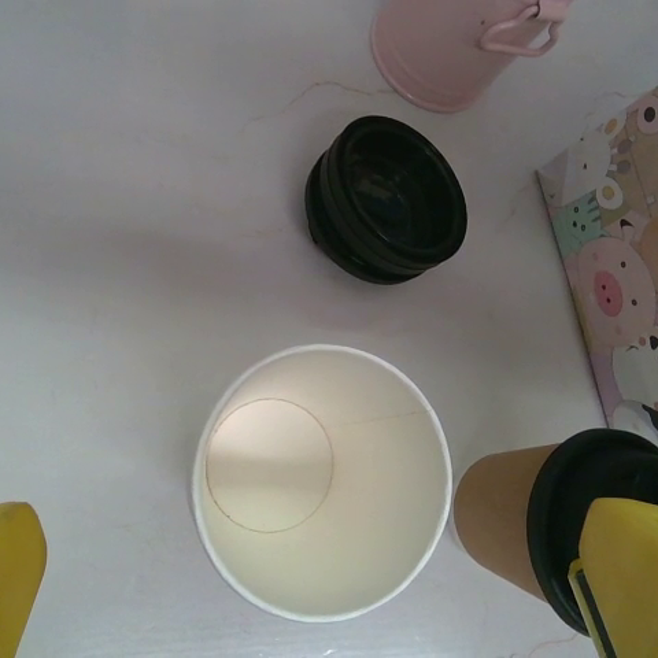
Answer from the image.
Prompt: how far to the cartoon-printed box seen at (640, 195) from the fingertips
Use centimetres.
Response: Around 30.1 centimetres, I'd say.

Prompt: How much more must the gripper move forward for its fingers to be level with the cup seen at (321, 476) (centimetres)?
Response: The cup seen at (321, 476): 13.5 centimetres.

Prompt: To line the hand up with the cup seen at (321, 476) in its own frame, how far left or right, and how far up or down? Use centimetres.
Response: Move 0.7 centimetres right and 10.6 centimetres down.

